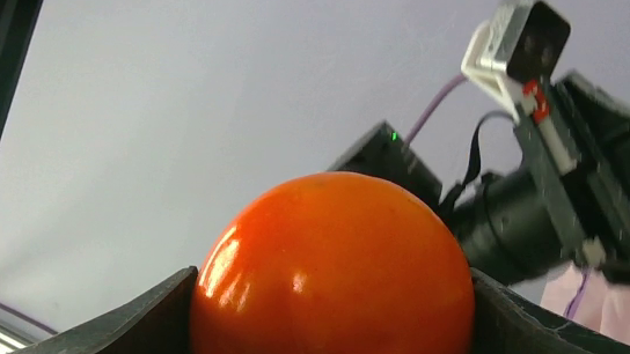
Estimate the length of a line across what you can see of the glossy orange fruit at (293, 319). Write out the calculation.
Real span: about 7.1 cm
Opposite edges: (191, 308), (469, 338)
Apparent span = sqrt((469 - 191)^2 + (338 - 308)^2) = 280 px
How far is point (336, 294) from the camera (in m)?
0.102
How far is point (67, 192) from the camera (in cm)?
77.9
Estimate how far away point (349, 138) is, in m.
0.705
